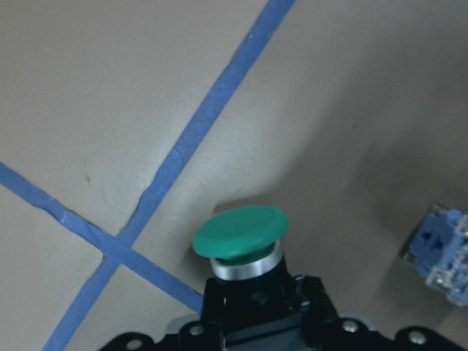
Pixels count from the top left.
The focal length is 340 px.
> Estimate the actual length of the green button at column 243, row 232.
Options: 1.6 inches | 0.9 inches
1.6 inches
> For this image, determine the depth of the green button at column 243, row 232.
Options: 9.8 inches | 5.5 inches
5.5 inches
